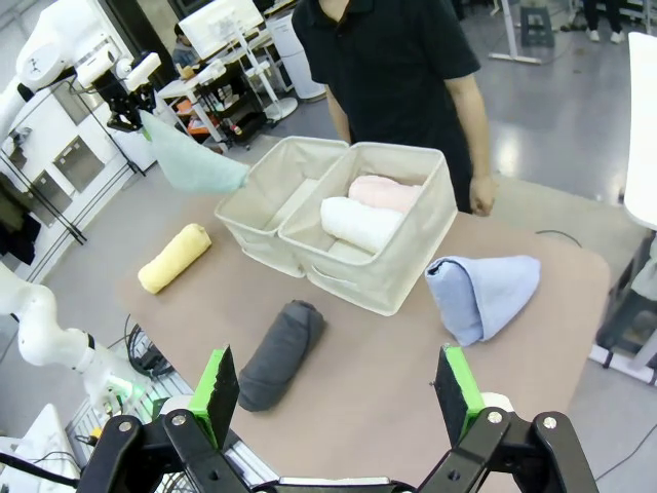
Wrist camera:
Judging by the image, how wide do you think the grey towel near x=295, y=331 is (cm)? 7.7
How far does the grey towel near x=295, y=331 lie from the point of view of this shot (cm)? 61.7
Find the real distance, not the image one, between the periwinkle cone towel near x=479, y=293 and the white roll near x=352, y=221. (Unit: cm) 28.8
